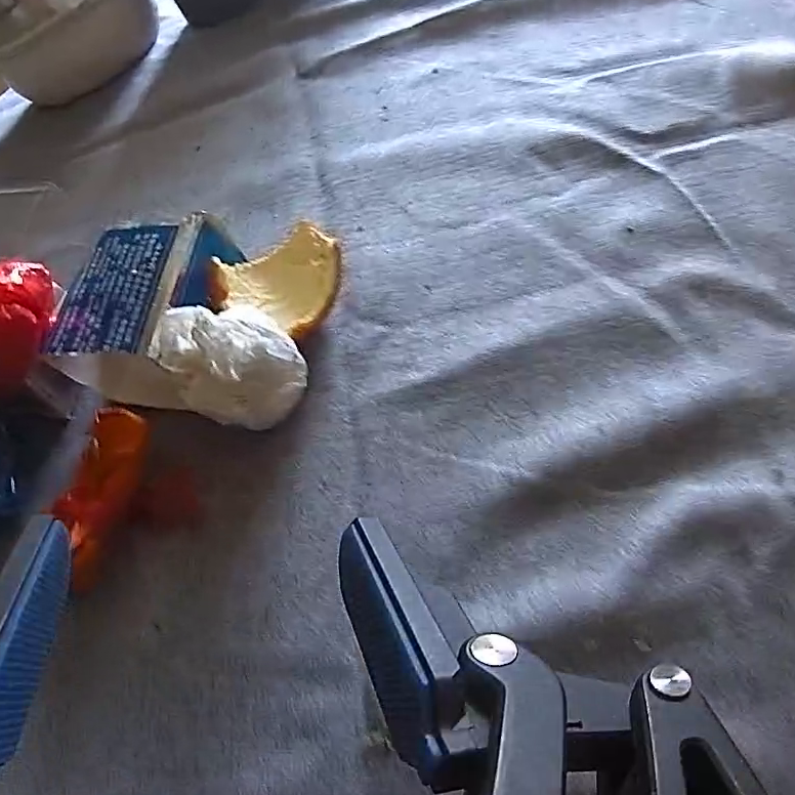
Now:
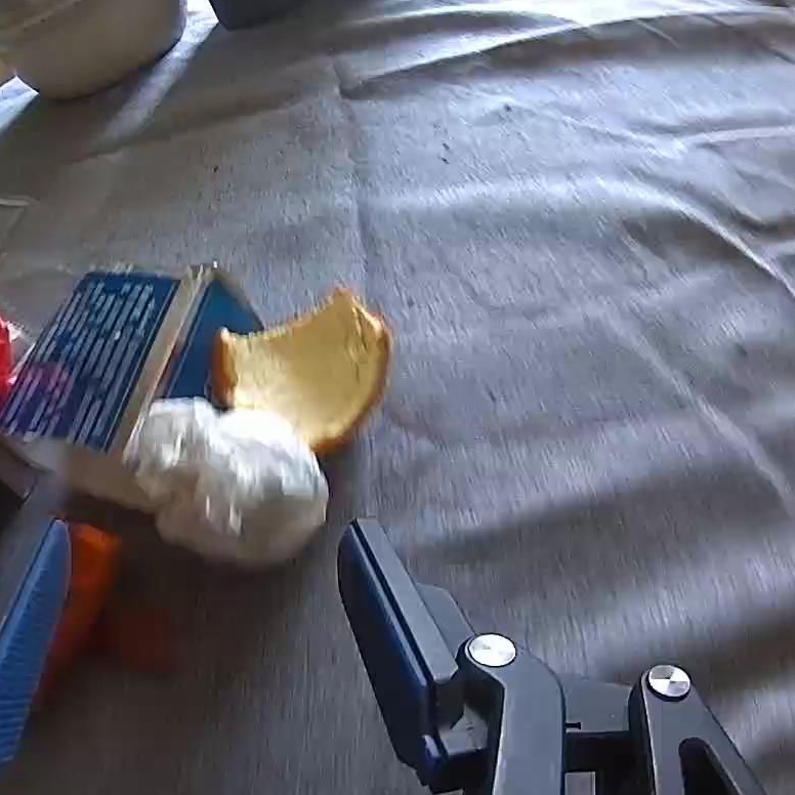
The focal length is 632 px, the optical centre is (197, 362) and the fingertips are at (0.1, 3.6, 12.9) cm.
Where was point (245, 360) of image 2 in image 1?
[234, 279]
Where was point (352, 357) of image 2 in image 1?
[315, 266]
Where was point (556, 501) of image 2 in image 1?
[482, 353]
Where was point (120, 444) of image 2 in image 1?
[145, 344]
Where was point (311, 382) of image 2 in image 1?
[286, 290]
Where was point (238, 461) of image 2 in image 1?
[233, 337]
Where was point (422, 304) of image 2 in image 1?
[369, 229]
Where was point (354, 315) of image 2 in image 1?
[313, 237]
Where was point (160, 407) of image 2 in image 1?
[173, 311]
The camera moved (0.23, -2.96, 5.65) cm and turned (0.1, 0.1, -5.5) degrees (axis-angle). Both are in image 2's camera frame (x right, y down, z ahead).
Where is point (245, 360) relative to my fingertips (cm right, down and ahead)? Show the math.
In image 1: (234, 279)
Lens distortion: small
With the camera's turn undone = (234, 279) rotated by (-0.1, -0.1, 5.5) degrees = (241, 284)
Disparity in y = 284 - 360 = -76 px
Pixels from centre = 284 - 362 = -78 px
Depth = (focal length × move down - pixels from centre × move ahead) / disparity = (632 × (-2.96) - (-78) × 5.65) / (-76) = (-1870.72 - (-440.7)) / (-76) = -1430.02 / (-76) = 18.8 cm
Right of the camera = (x - centre x) × depth / focal length = (245 - 197) × 18.8 / 632 = 1.4 cm
Down from the camera = (y - centre y) × depth / focal length = (360 - 362) × 18.8 / 632 = -0.1 cm
From the fingertips = (right, down, depth) - fingertips = (1.4, -0.1, 18.8) - (0.1, 3.6, 12.9) = (1.3, -3.7, 5.9) cm
Between the fingers? no
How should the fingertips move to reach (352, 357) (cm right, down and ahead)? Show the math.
In image 1: (315, 266)
Lens distortion: small
With the camera's turn undone = (315, 266) rotated by (-0.1, -0.1, 5.5) degrees = (322, 279)
Disparity in y = 279 - 357 = -78 px
Pixels from centre = 279 - 362 = -83 px
Depth = (focal length × move down - pixels from centre × move ahead) / disparity = (632 × (-2.96) - (-83) × 5.65) / (-78) = (-1870.72 - (-468.95)) / (-78) = -1401.77 / (-78) = 18.0 cm
Right of the camera = (x - centre x) × depth / focal length = (352 - 197) × 18.0 / 632 = 4.4 cm
Down from the camera = (y - centre y) × depth / focal length = (357 - 362) × 18.0 / 632 = -0.1 cm
From the fingertips = (right, down, depth) - fingertips = (4.4, -0.1, 18.0) - (0.1, 3.6, 12.9) = (4.3, -3.7, 5.1) cm
Between the fingers? no
